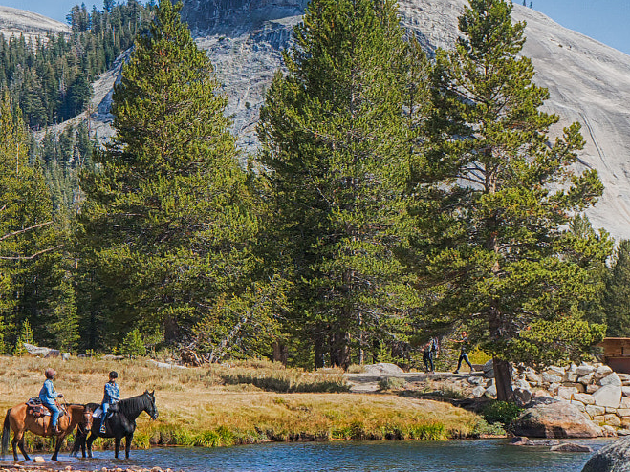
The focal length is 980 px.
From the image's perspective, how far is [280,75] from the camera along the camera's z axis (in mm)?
69639

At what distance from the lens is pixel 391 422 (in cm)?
3928

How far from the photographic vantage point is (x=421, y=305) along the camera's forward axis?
50.9 m

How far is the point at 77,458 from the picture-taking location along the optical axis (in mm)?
27486

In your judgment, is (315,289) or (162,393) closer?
(162,393)

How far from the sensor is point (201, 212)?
55.1 meters

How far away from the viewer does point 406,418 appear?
39.9 m

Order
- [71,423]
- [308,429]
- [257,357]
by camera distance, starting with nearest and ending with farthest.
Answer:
1. [71,423]
2. [308,429]
3. [257,357]

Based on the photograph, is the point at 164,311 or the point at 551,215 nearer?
the point at 551,215

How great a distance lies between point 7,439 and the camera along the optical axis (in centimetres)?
2594

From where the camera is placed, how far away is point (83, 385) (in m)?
39.8

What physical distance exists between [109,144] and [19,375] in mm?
21562

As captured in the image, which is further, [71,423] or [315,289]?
[315,289]

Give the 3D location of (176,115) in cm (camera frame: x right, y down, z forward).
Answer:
(-828, -722, 5761)

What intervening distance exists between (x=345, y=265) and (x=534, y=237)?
361 inches

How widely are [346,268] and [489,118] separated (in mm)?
10175

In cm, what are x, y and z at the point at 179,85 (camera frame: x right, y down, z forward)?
(-812, -900, 5767)

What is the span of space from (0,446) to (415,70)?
50.6m

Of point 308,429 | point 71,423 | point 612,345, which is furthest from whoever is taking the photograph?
point 612,345

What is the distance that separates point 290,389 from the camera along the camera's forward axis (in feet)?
148

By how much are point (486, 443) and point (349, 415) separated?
5.39m

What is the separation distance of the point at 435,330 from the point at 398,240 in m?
6.48

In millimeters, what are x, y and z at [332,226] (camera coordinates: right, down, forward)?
(827, -480, 49318)
